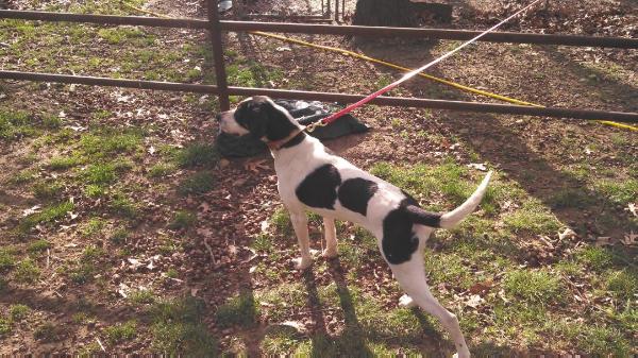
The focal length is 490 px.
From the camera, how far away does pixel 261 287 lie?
4.28m

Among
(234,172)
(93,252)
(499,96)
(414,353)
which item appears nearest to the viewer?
(414,353)

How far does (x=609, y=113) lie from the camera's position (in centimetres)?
498

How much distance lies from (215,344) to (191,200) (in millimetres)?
1939

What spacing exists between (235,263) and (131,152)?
2426 millimetres

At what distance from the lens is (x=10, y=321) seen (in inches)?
154

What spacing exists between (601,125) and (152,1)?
370 inches

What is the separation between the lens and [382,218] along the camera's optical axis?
333 cm

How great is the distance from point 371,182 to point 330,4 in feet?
25.1

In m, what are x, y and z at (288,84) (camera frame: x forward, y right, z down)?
(7.45, -0.46, -1.45)

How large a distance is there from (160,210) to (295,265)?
1.67m

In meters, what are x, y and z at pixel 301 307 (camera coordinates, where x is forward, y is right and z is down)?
(4.07, -0.15, 1.07)

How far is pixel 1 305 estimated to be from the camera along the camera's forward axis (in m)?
4.08

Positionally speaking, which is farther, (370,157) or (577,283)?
(370,157)

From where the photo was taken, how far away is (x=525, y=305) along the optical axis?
3.94 meters

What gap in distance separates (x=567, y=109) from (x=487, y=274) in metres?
2.06

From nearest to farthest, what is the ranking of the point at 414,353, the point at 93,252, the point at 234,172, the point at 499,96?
the point at 414,353
the point at 93,252
the point at 234,172
the point at 499,96

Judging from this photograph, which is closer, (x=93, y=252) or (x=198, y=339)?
(x=198, y=339)

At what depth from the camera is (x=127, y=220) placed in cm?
501

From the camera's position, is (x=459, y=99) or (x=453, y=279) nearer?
(x=453, y=279)

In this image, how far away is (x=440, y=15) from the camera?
942 centimetres

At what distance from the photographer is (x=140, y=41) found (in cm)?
888

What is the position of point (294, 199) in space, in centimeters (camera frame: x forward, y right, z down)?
(393, -20, 16)
